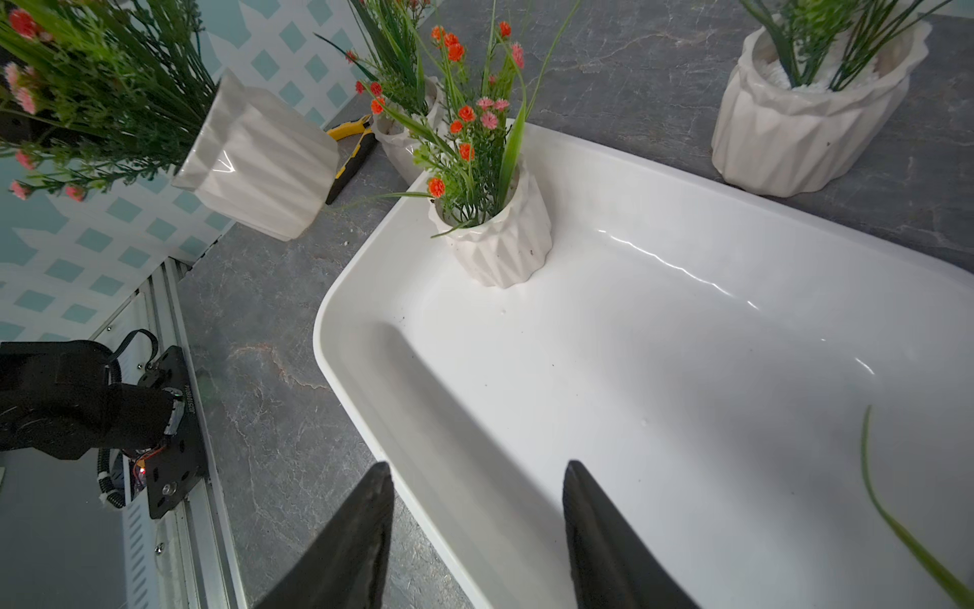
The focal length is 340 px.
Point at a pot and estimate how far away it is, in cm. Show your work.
Pixel: (258, 170)
Opposite edges: (234, 219), (288, 106)
Size in the image = √((288 - 234)² + (219 - 106)²) = 125 px
Real size ≈ 8.7 cm
Distance from the camera = focal length · real size / size in the image = 340 · 8.7 / 125 = 23.7 cm
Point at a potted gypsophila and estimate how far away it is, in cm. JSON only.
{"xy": [820, 77], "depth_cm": 21.2}
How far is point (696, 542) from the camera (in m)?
0.195
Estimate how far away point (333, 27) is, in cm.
55.5
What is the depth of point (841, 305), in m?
0.189
